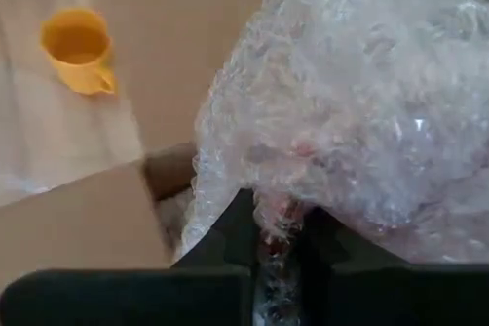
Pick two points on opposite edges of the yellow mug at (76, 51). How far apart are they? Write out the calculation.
Physical size ≈ 11.5 cm
Edge pixels: (72, 8), (81, 93)
Size in the image = sqrt((81 - 72)^2 + (93 - 8)^2) = 85 px
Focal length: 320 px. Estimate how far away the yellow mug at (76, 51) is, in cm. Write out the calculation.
Depth = focal length * physical size / size in the image = 320 * 11.5 / 85 = 43.3 cm
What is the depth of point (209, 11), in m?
0.589
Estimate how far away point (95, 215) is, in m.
0.431
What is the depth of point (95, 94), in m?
0.484
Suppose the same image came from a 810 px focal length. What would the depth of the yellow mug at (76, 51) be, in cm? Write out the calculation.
Depth = focal length * physical size / size in the image = 810 * 11.5 / 85 = 109.6 cm
